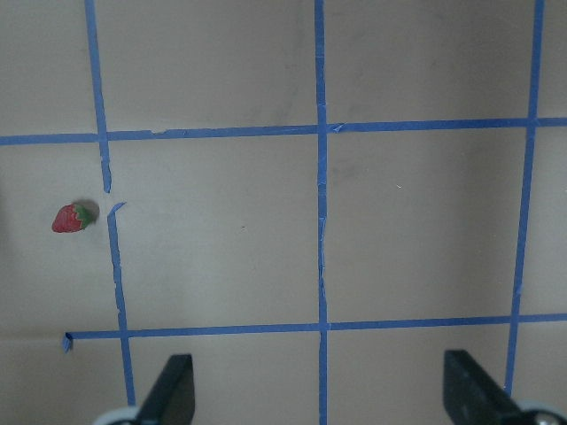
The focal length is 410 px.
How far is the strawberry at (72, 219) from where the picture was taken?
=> Somewhere near 44.7cm.
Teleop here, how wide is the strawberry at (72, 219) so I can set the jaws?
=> I'd estimate 3.7cm.
